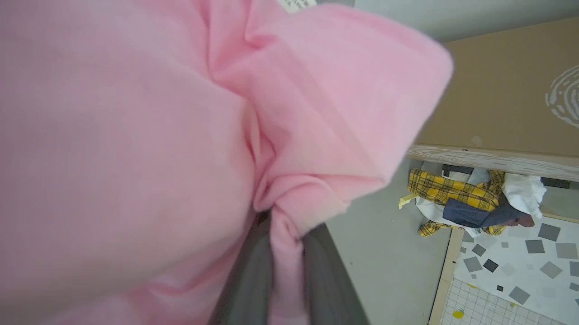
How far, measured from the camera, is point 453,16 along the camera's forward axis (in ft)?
1.519

